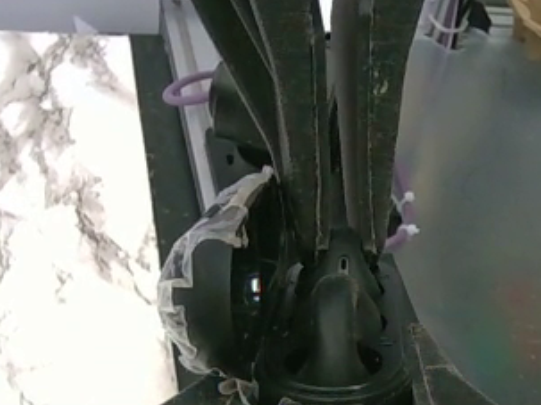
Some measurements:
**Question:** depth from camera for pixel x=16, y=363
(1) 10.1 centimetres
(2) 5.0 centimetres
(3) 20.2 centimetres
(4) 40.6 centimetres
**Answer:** 4

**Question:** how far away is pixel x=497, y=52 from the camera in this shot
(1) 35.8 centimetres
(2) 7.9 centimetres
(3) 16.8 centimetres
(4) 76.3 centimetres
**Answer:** 4

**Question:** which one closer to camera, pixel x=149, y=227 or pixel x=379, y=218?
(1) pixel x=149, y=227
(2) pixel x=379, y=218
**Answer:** 2

